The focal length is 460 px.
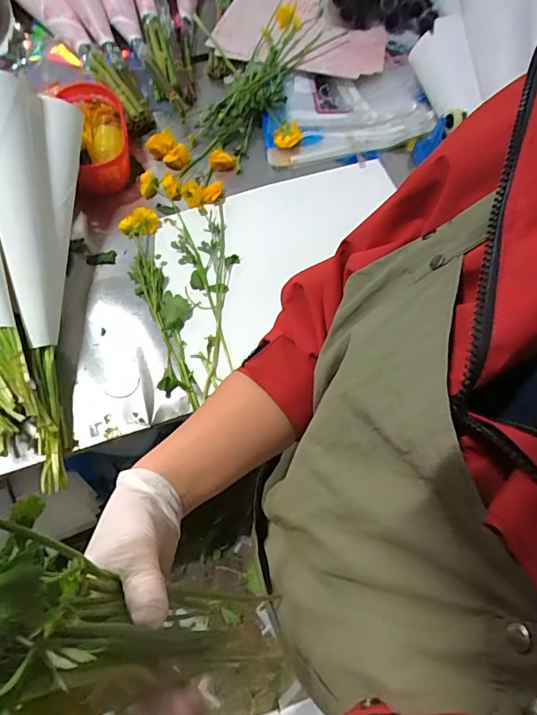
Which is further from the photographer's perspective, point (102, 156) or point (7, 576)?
point (102, 156)

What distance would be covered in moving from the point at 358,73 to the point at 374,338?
3.212 feet

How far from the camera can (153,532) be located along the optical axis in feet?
0.996

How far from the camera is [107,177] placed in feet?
2.814

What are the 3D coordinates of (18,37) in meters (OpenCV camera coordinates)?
(-0.585, -0.750, 1.067)

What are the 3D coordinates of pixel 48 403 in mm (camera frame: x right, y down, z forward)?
(-333, 71, 691)

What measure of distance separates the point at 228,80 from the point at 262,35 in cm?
13.4

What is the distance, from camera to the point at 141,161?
94.6 centimetres

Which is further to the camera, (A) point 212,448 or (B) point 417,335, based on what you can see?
(A) point 212,448

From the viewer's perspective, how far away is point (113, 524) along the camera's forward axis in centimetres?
31.0

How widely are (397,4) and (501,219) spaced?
112.4cm

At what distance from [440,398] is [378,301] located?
0.365ft

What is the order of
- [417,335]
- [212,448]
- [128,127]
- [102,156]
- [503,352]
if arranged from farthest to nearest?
[128,127] → [102,156] → [212,448] → [417,335] → [503,352]

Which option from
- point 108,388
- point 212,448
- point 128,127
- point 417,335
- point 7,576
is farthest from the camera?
point 128,127

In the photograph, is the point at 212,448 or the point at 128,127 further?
the point at 128,127

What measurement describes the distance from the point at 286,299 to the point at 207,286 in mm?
435

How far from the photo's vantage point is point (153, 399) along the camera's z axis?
74.9 cm

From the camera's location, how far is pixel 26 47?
105.3 centimetres

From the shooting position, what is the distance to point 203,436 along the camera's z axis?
14.54 inches

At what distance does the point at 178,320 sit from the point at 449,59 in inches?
30.73

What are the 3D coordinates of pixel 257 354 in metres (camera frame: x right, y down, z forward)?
(-0.010, -0.003, 0.419)

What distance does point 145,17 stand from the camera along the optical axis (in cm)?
105.8

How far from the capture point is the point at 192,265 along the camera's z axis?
832 mm
